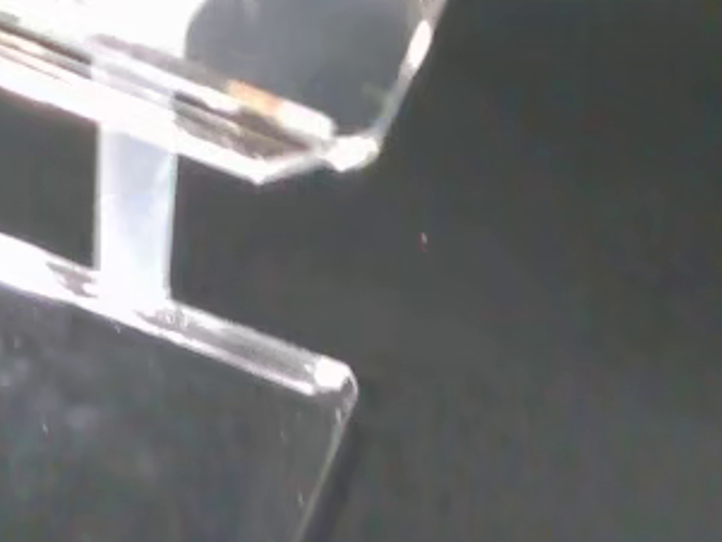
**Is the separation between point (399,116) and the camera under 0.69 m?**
yes

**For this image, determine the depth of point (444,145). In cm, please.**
In camera coordinates, point (444,145) has a depth of 40.2 cm.

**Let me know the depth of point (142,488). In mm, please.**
From where the picture was taken, point (142,488) is about 331 mm away.

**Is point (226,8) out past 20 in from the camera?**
no

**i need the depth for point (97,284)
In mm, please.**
From the viewpoint of this photo, point (97,284) is 359 mm away.

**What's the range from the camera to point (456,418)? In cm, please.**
Measured from the camera, point (456,418) is 35.5 cm away.

